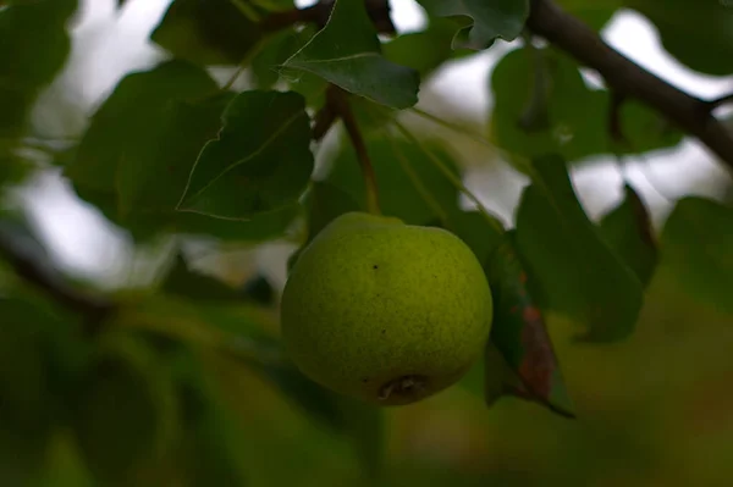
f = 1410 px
Query: The green pear at (386, 310) — how wide is it in reality? Roughly is fine.
Result: Around 5 cm
Query: What's the span of the pear stem along its longest direction? Roughly is fine.
Result: Around 4 cm
Query: Which is more close to camera, the green pear at (386, 310) or the dark shadowed leaf at (563, 110)?
Result: The green pear
